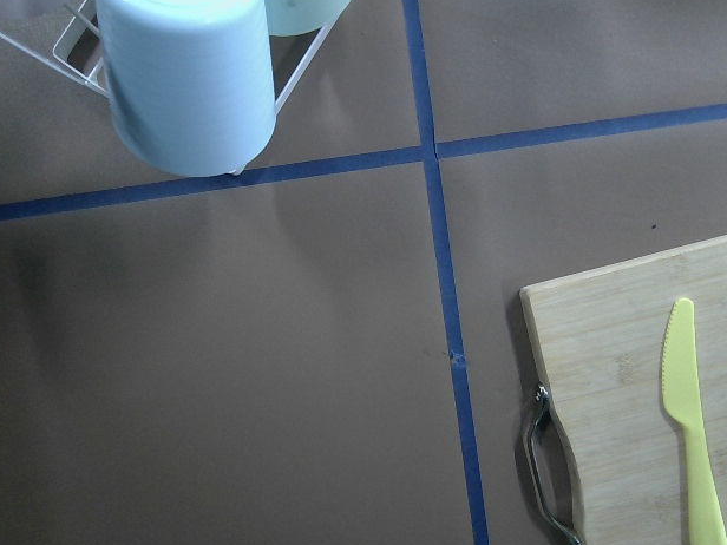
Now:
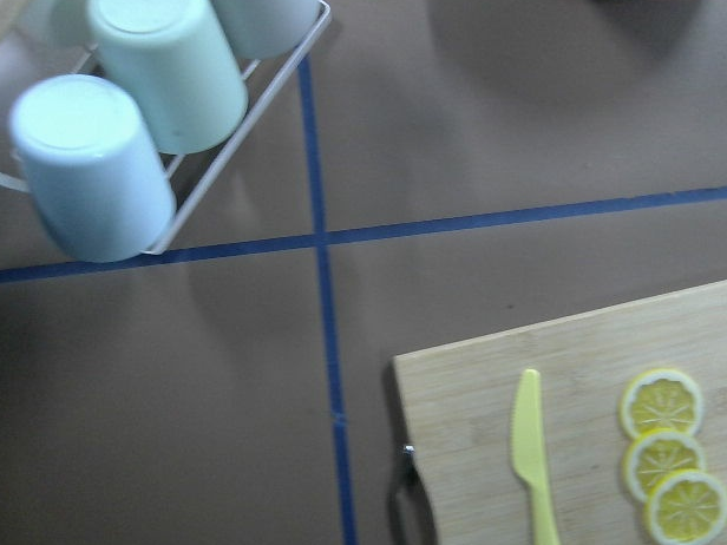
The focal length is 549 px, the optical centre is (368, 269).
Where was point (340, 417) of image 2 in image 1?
[459, 357]
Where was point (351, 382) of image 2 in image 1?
[470, 319]
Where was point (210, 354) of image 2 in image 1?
[306, 291]
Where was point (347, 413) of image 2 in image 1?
[467, 353]
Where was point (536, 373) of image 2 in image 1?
[690, 302]
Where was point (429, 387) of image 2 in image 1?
[565, 321]
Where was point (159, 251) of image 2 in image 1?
[240, 170]
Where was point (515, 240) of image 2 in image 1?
[660, 146]
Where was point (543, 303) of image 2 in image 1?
[693, 220]
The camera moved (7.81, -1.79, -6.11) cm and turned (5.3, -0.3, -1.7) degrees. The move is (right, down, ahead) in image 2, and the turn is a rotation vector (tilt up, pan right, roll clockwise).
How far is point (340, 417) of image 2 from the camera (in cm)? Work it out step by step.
Same point in image 1: (459, 357)
Lens distortion: small
Without the rotation = (459, 357) rotated by (-5.3, 0.3, 1.7) degrees = (460, 413)
Shift in x = 460 - 340 = 120 px
Pixels from centre = 460 - 368 = 92 px
Depth = (focal length * move right - pixels from centre * move ahead) / shift = (549 * 7.81 - 92 * (-6.11)) / 120 = (4287.69 - (-562.12)) / 120 = 4849.81 / 120 = 40.4 cm
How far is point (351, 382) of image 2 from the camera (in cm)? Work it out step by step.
Same point in image 1: (470, 319)
Lens distortion: small
Without the rotation = (470, 319) rotated by (-5.3, 0.3, 1.7) degrees = (472, 374)
Shift in x = 472 - 351 = 121 px
Pixels from centre = 472 - 368 = 104 px
Depth = (focal length * move right - pixels from centre * move ahead) / shift = (549 * 7.81 - 104 * (-6.11)) / 121 = (4287.69 - (-635.44)) / 121 = 4923.13 / 121 = 40.7 cm
